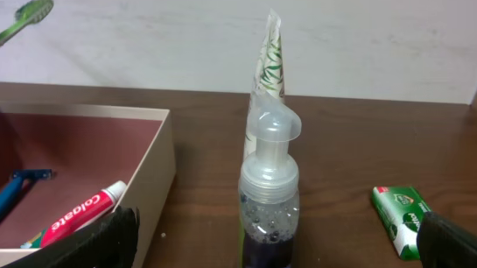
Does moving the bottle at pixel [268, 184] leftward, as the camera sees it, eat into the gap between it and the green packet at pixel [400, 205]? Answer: No.
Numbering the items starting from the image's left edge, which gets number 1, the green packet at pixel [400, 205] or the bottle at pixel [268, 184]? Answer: The bottle.
